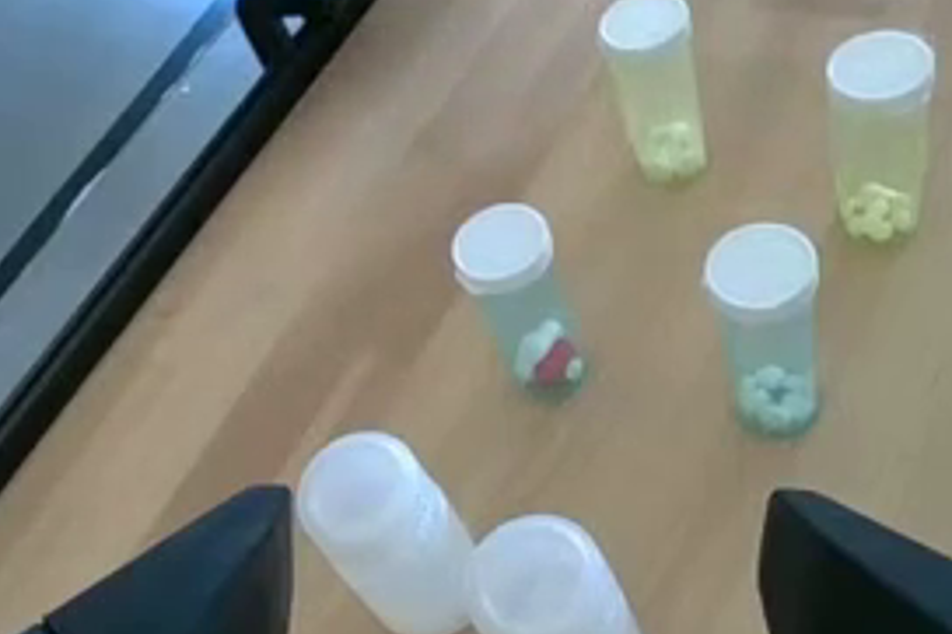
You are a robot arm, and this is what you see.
I need the width of the white bottle at x=379, y=520. [cm] Answer: 3.1
